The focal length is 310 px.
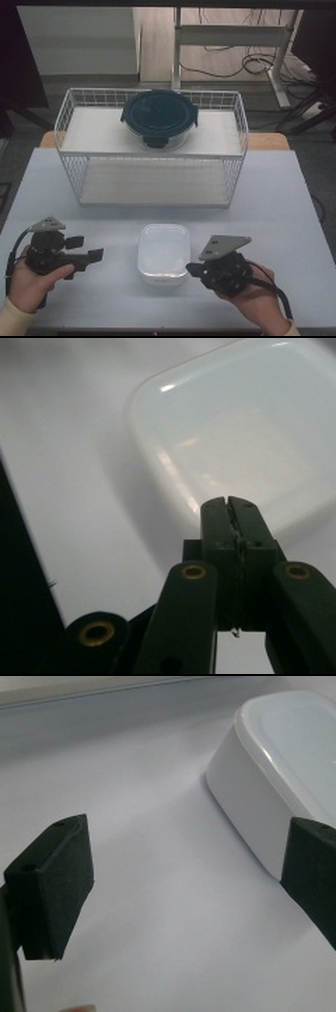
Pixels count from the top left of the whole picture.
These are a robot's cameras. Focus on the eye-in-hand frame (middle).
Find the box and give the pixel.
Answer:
[269, 436]

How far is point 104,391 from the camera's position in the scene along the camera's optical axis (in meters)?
0.26

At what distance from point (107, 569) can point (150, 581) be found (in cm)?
2.9

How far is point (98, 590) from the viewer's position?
19.0cm

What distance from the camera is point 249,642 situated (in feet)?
0.55

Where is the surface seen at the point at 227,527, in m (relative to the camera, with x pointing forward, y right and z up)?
(0.090, 0.018, -0.006)

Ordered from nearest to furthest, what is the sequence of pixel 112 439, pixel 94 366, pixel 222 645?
pixel 222 645 < pixel 112 439 < pixel 94 366

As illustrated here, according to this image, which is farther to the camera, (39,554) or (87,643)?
(39,554)

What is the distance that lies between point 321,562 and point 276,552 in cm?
12.5

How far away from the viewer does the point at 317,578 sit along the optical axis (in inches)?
2.61

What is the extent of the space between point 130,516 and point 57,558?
0.05 m

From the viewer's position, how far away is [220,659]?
0.542 ft

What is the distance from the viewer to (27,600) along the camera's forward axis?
0.886 ft

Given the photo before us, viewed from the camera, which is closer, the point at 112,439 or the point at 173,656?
the point at 173,656

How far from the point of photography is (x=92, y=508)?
21.6 cm

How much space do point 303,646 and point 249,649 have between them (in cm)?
12.8

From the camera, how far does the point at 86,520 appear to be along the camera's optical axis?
21.2 cm

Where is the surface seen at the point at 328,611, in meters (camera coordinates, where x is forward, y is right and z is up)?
(0.054, 0.030, -0.020)
